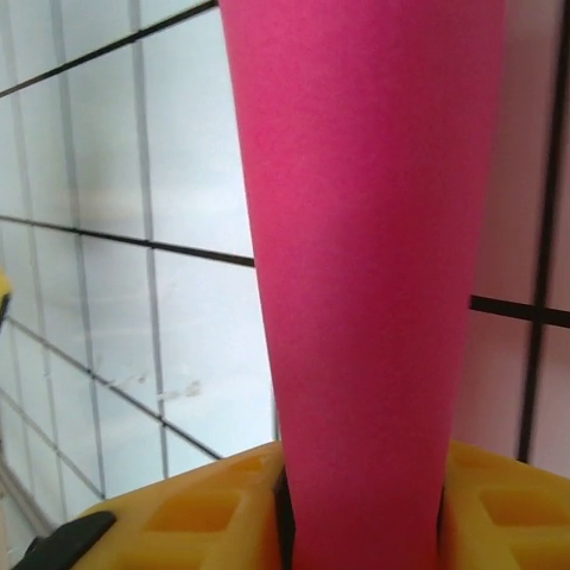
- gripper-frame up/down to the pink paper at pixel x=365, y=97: 0.069 m up
